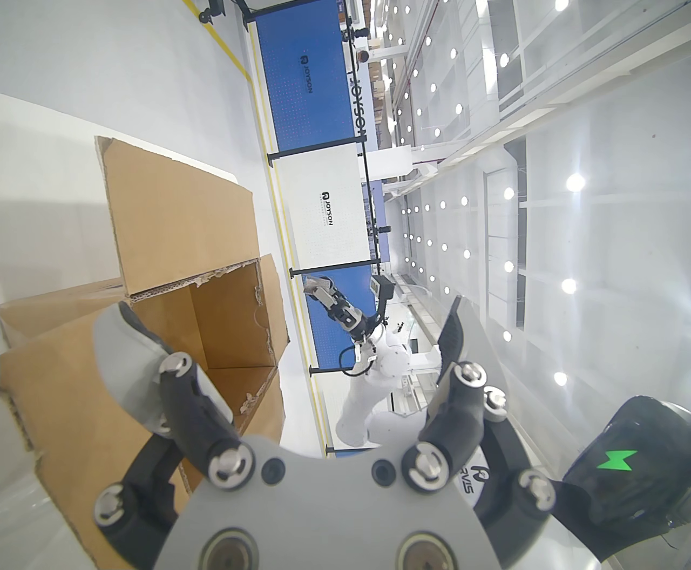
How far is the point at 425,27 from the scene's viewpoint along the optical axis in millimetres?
5316

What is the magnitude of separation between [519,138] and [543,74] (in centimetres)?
112.6

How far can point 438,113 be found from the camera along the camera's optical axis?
583.0 cm

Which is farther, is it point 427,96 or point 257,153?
point 427,96

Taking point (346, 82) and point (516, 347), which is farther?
point (516, 347)

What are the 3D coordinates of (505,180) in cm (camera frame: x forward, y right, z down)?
(466.6, 325.0, -202.8)

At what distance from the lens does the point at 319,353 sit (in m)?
3.638

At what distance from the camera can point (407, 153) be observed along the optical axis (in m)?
5.521

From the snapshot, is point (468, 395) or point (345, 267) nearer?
point (468, 395)

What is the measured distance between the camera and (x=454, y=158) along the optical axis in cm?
522.8

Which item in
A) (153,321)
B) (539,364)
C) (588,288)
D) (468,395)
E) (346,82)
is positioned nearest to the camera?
(468,395)

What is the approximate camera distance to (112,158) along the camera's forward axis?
173 mm

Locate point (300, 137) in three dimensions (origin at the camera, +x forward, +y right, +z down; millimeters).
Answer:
(2896, -338, -1722)

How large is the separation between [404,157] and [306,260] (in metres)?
3.871

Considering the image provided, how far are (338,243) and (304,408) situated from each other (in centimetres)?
216.2

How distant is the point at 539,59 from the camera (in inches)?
129.84

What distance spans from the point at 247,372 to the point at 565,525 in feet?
1.913

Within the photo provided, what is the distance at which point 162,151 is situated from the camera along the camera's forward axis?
0.472m

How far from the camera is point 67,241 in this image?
0.288 meters

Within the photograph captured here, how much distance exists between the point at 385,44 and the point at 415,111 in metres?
1.877

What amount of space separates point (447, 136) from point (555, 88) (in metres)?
2.708

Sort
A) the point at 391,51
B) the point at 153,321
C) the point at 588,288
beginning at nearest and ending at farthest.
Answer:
the point at 153,321, the point at 588,288, the point at 391,51

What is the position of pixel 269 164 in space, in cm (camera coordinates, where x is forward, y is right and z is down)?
(305.2, -72.8, -149.3)
